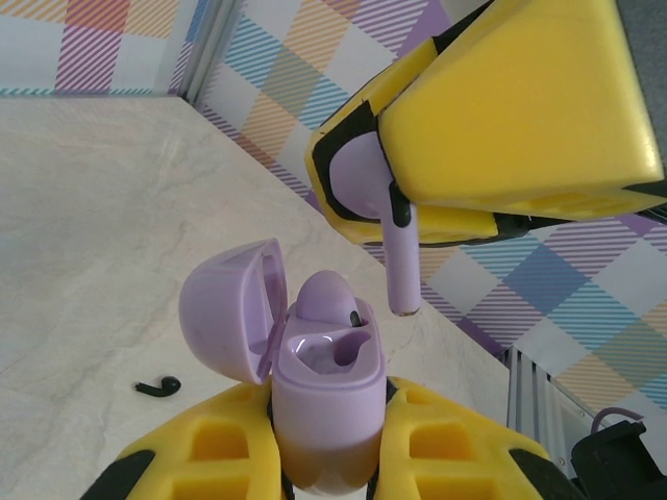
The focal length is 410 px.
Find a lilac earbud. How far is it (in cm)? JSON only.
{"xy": [365, 188], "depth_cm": 7.1}
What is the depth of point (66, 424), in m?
0.266
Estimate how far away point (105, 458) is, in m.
0.263
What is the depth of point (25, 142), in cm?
43.4
